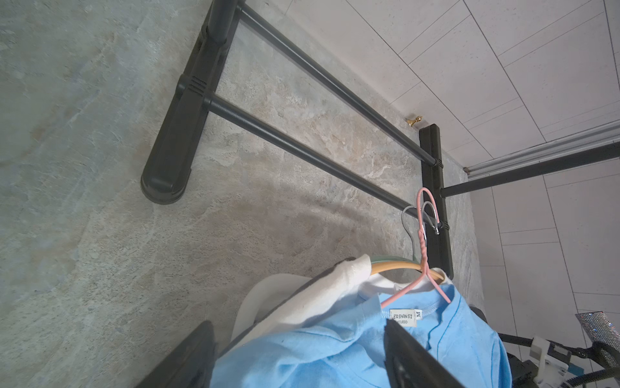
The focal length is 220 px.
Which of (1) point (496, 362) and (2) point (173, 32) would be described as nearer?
(2) point (173, 32)

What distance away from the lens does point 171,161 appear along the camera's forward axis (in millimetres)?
205

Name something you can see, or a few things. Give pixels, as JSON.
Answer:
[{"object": "white cloth", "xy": [322, 295]}, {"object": "hanger", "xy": [423, 255]}]

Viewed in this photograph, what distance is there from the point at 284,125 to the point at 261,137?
57mm

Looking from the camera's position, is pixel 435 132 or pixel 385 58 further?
pixel 435 132

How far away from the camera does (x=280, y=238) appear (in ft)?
0.956

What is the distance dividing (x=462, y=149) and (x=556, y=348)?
0.502 m

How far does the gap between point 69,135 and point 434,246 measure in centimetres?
61.2

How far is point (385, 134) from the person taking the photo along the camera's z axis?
496mm

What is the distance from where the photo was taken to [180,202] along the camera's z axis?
0.233m

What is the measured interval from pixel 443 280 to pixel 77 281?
375 millimetres

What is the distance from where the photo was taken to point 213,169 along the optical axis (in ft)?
0.851

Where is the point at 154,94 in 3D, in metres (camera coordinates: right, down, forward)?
(-0.160, -0.112, 0.237)

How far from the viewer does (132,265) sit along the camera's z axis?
200 millimetres

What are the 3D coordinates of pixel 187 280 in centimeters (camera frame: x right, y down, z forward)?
(-11.7, 7.4, 22.2)

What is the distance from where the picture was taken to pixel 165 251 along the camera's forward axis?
8.52 inches

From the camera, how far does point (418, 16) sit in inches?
15.60

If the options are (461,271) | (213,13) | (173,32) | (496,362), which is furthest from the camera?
(461,271)
